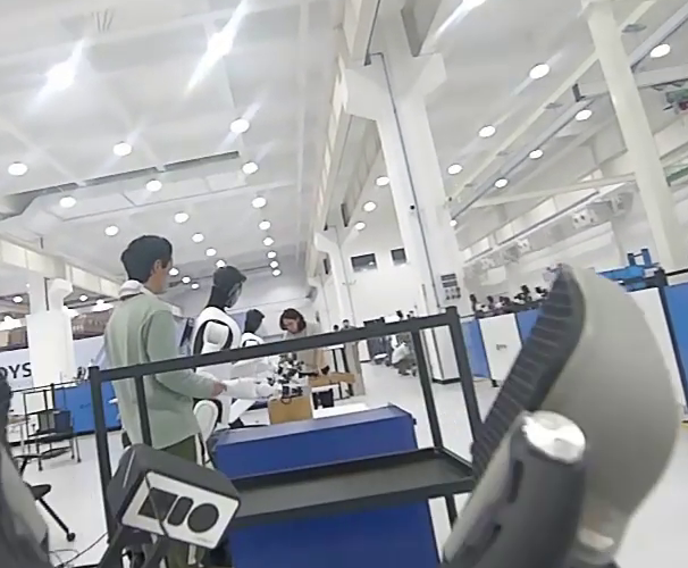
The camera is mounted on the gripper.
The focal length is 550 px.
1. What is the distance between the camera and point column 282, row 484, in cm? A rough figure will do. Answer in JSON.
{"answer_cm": 146}
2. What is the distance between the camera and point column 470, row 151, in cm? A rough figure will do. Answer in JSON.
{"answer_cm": 674}
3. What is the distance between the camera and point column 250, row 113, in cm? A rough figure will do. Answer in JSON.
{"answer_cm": 487}
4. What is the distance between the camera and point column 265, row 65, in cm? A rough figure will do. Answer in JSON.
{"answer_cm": 430}
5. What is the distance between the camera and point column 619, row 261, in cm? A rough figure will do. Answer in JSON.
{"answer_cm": 611}
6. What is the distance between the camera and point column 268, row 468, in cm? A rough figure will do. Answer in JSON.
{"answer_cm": 178}
